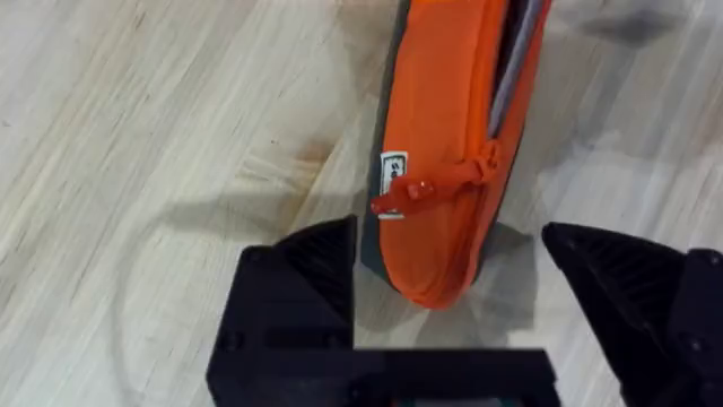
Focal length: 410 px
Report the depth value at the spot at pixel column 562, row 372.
27.8 centimetres
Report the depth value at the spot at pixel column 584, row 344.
28.2 centimetres
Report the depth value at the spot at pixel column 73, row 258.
24.7 centimetres
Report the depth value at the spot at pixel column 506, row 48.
19.3 centimetres
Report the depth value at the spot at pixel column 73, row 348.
24.3 centimetres
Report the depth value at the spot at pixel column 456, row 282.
21.2 centimetres
